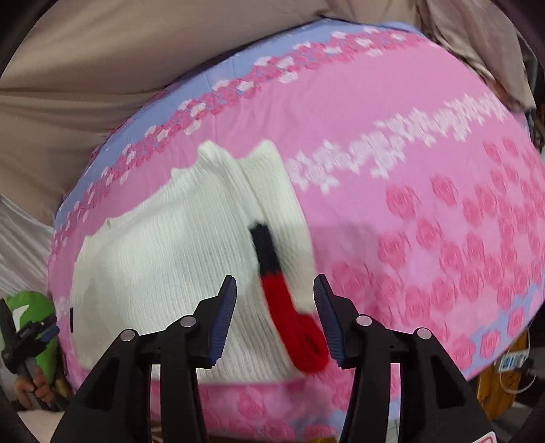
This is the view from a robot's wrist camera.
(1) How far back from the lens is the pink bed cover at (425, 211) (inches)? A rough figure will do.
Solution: around 7 in
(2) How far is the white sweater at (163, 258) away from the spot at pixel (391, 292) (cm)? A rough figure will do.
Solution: around 25 cm
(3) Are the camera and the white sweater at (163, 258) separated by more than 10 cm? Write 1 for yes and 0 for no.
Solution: 1
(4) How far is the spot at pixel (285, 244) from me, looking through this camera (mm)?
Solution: around 194 mm
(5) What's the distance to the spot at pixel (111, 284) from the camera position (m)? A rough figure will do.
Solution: around 0.26 m
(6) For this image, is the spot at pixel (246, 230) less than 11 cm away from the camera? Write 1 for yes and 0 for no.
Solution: 0
